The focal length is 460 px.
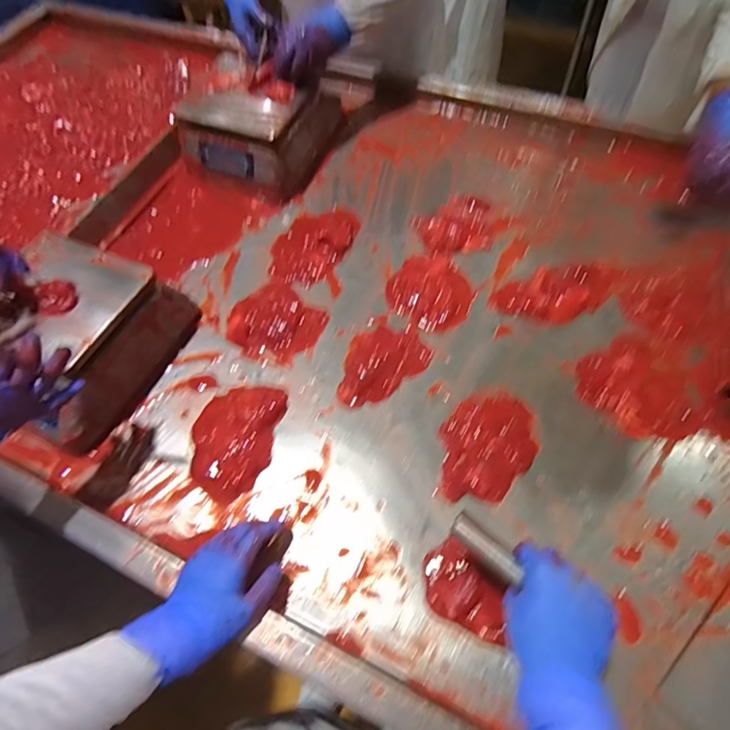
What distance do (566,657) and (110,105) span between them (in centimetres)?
131.3

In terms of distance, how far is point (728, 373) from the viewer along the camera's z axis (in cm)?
66.8

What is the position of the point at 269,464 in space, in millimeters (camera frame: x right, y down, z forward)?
(-130, 136, 630)

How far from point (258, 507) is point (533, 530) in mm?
349

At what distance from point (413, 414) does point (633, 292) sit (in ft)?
1.35

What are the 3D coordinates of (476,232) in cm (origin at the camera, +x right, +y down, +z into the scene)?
(19.5, -23.2, 80.9)

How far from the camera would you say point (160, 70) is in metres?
1.13

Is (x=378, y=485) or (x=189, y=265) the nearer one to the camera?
(x=378, y=485)

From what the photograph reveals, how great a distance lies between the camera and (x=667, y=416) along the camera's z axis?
0.64 metres

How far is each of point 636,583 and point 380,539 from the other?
0.993ft

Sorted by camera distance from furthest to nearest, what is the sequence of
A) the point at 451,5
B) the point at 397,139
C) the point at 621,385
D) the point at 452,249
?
the point at 451,5 > the point at 397,139 > the point at 452,249 > the point at 621,385

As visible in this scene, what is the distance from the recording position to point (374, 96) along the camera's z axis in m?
1.03

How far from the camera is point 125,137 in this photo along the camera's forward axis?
99.4 cm

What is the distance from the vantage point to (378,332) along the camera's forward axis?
2.403ft

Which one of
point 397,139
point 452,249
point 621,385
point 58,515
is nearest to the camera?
point 58,515

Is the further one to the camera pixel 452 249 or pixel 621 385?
pixel 452 249

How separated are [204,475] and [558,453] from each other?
0.48 m

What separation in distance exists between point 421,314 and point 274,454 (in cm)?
31.5

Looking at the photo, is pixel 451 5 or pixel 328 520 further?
pixel 451 5

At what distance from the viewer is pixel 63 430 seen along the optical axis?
0.61m

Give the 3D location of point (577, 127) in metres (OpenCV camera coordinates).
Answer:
(0.415, -0.464, 0.903)

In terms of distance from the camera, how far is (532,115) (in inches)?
36.39

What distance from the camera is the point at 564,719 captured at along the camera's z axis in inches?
13.15
